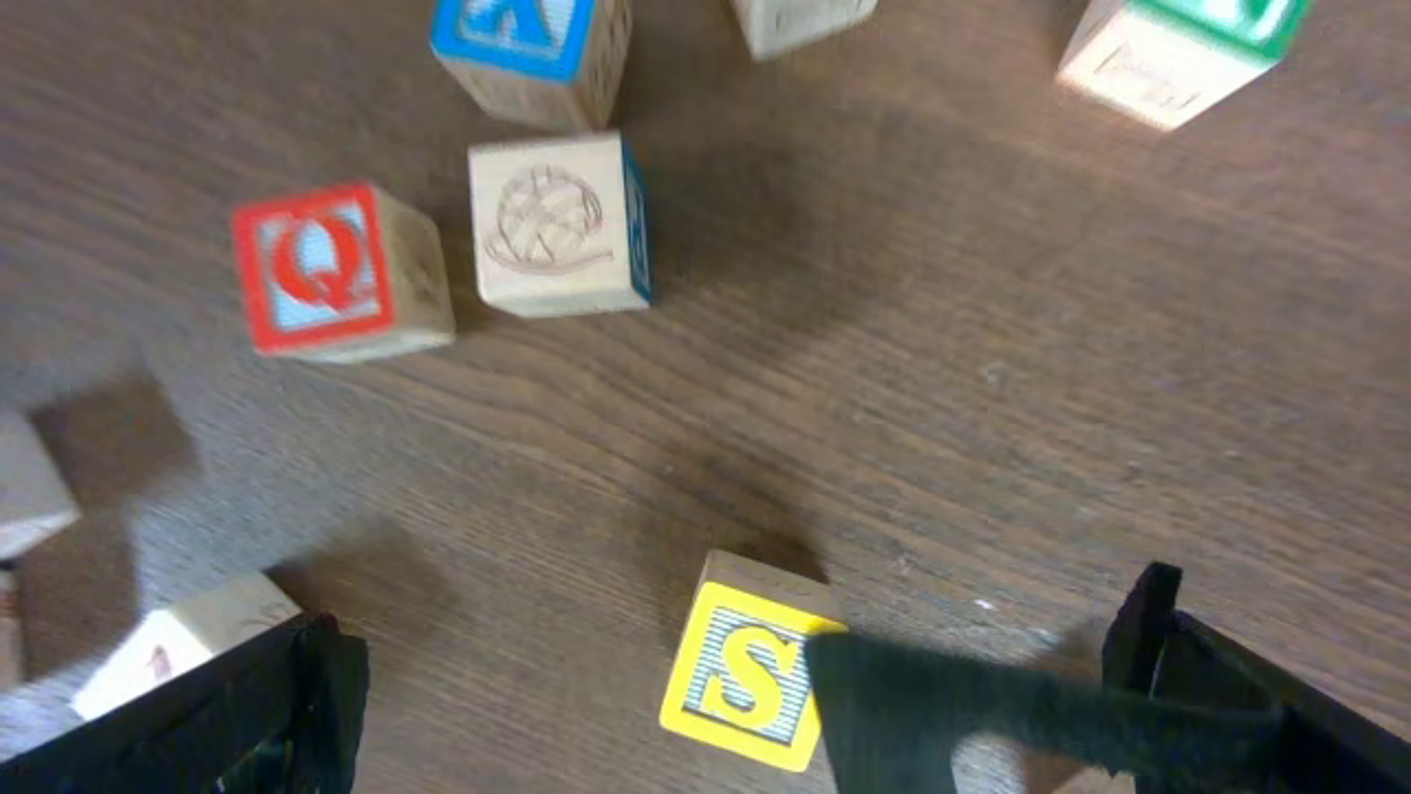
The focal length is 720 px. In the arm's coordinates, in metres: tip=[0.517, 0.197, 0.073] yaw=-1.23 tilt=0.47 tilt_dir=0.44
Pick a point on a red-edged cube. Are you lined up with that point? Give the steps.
Red-edged cube: at (340, 261)
Where the gripper would land: (711, 578)
Offset right in the picture ≈ -0.074 m
Offset up in the picture ≈ 0.062 m
Picture right, in the arm's axes = (cos(yaw), sin(yaw)) = (cos(-1.23), sin(-1.23)) = (0.334, -0.942)
Picture up, in the arm's axes = (-sin(yaw), cos(yaw)) = (0.942, 0.334)
Move = offset right · picture right + offset up · picture up = -0.074 · (0.334, -0.942) + 0.062 · (0.942, 0.334) = (0.034, 0.090) m
Target = tip + move = (0.517, 0.197) + (0.034, 0.090) = (0.551, 0.287) m
Distance to move = √(0.034² + 0.090²) = 0.096 m
Lined up (within 0.02 m)? 0.096 ≥ 0.02, so no
